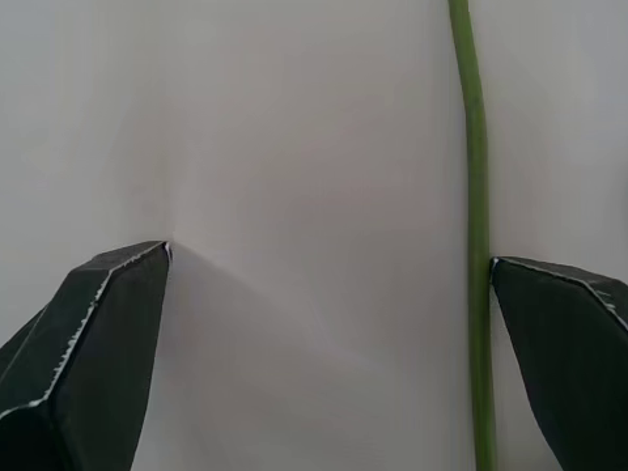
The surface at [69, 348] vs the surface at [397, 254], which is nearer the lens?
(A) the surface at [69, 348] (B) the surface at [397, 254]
(A) the surface at [69, 348]

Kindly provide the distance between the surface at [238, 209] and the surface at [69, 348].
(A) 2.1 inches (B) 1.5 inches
(A) 2.1 inches

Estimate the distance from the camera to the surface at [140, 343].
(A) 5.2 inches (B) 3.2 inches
(B) 3.2 inches

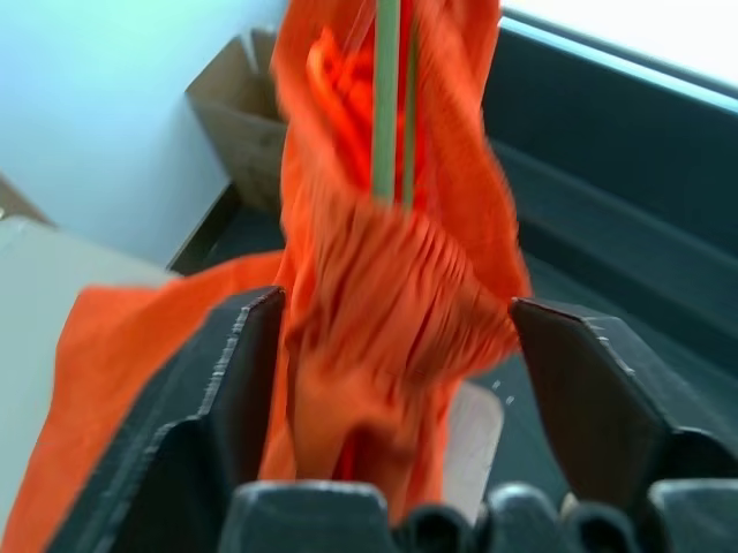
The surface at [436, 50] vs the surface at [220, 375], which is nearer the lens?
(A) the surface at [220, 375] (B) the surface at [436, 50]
(A) the surface at [220, 375]

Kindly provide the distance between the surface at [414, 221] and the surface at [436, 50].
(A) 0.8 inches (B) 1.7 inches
(B) 1.7 inches

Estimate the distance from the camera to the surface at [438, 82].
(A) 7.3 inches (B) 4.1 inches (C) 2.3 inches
(B) 4.1 inches

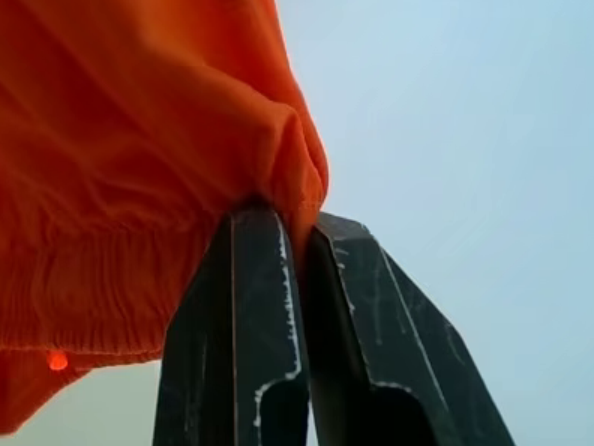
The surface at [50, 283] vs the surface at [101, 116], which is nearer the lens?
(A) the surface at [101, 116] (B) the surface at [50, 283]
(A) the surface at [101, 116]

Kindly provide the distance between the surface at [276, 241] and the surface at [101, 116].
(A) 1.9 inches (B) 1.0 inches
(A) 1.9 inches

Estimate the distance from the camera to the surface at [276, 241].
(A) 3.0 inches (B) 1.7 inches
(A) 3.0 inches

